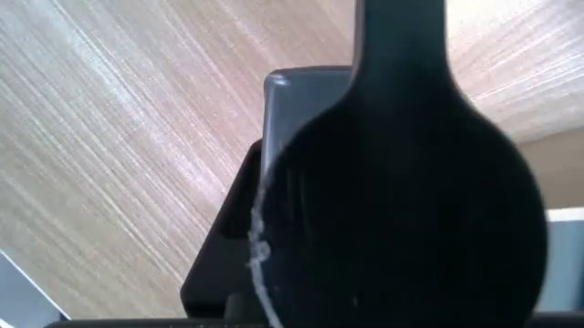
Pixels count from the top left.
What's the 3D distance the point at [89, 243] to the point at [95, 259]? A rough figure will do.

It comes to 0.01 metres.

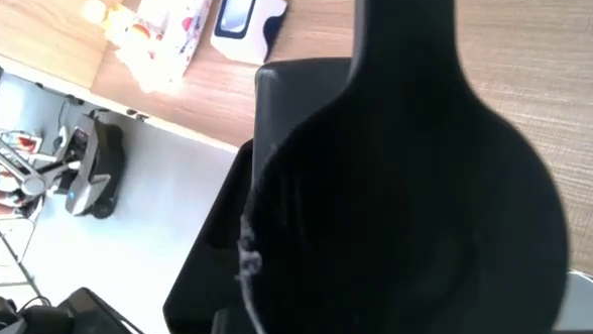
What's the 3D distance the point at [253, 37] to the point at [197, 213]? A rough figure will do.

It comes to 1.28 metres.

